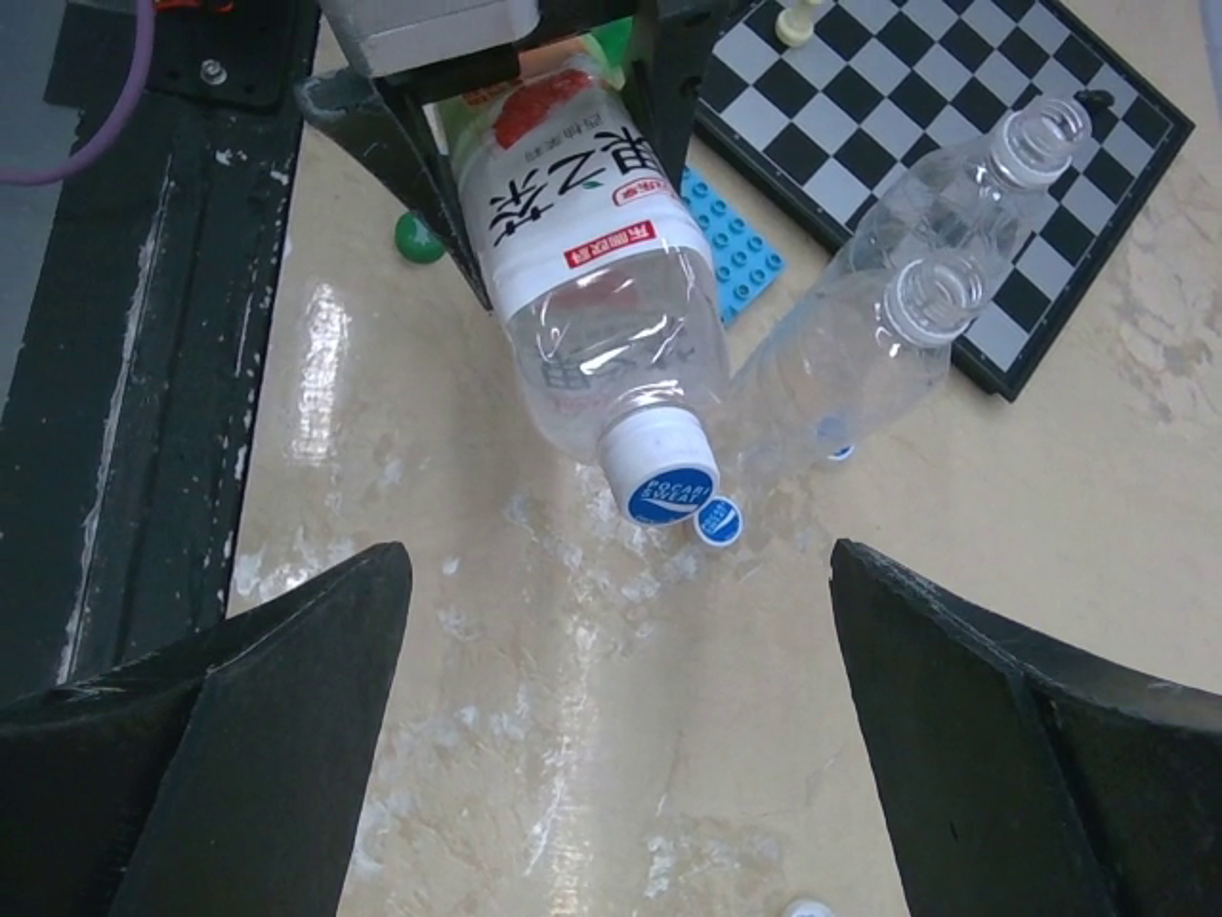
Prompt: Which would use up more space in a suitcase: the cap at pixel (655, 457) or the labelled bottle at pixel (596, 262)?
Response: the labelled bottle

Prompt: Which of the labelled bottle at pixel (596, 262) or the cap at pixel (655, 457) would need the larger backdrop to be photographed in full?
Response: the labelled bottle

